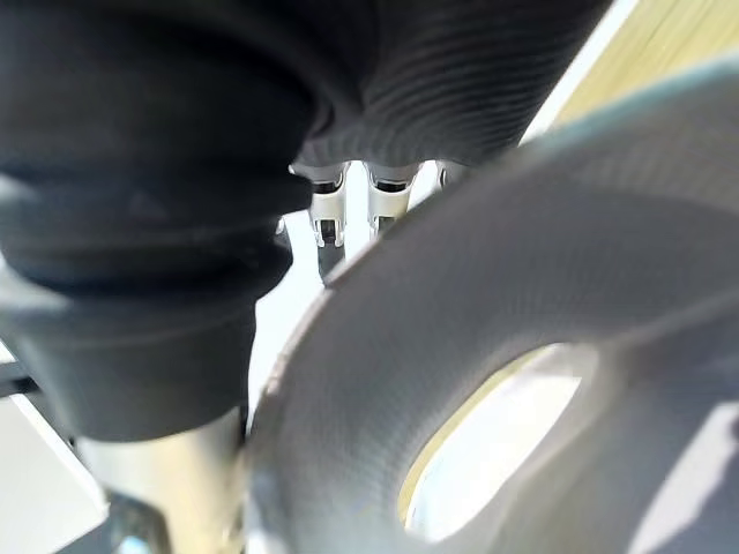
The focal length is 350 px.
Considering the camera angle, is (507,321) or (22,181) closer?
(22,181)

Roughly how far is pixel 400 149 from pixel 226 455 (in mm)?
66

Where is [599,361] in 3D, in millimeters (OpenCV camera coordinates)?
(87, 26, 126)

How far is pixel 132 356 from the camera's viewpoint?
4.6 cm

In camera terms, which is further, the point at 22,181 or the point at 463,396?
the point at 463,396

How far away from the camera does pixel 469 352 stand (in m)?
0.10

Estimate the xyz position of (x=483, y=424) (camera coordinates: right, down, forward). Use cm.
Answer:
(4.8, 5.3, 13.5)

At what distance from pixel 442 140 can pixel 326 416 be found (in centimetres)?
6.5

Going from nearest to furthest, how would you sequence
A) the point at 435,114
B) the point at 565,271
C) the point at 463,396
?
the point at 435,114, the point at 565,271, the point at 463,396

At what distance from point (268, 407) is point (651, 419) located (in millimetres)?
138

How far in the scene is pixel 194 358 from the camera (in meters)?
0.05

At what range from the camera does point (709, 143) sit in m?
0.07

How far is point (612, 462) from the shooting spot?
0.13 m

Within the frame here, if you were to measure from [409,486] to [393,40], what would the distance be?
128 millimetres

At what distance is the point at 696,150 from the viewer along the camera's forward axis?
67mm

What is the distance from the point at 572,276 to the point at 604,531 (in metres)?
0.10

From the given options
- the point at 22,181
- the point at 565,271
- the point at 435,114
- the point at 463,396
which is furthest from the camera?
the point at 463,396

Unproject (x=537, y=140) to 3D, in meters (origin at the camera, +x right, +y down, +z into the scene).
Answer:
(0.034, -0.028, 0.066)

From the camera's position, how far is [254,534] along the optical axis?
0.07 metres

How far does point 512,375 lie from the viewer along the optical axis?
0.415 ft

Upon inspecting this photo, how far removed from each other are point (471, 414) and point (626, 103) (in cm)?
10.7

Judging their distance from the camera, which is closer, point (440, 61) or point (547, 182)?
point (440, 61)

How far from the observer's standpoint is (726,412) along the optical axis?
114mm
